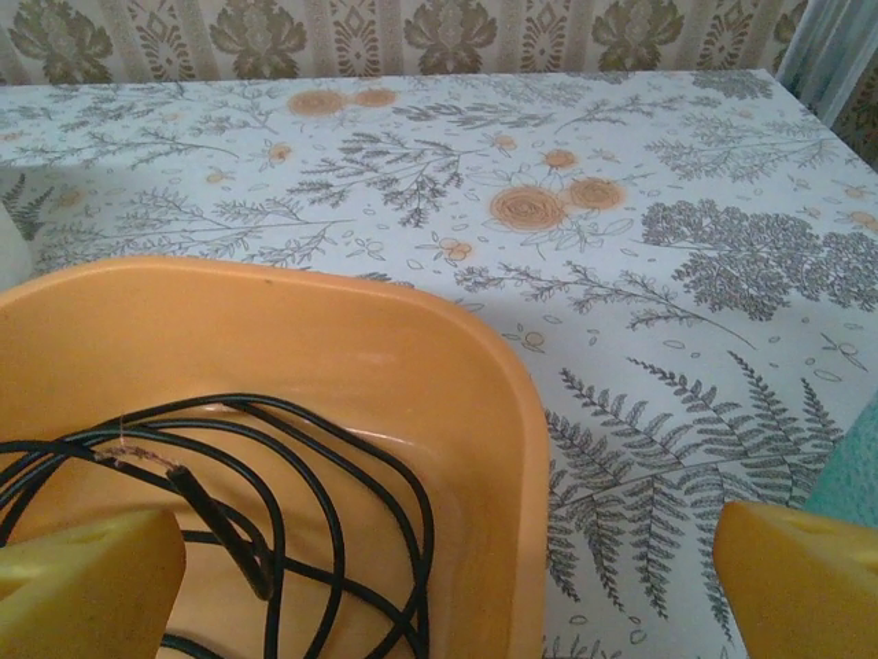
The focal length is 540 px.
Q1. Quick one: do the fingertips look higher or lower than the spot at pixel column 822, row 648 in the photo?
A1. higher

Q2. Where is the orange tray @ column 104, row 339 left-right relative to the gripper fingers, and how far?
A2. 4.2 in left

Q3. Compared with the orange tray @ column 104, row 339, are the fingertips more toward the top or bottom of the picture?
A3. bottom

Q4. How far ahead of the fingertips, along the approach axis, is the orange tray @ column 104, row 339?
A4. 3.3 in

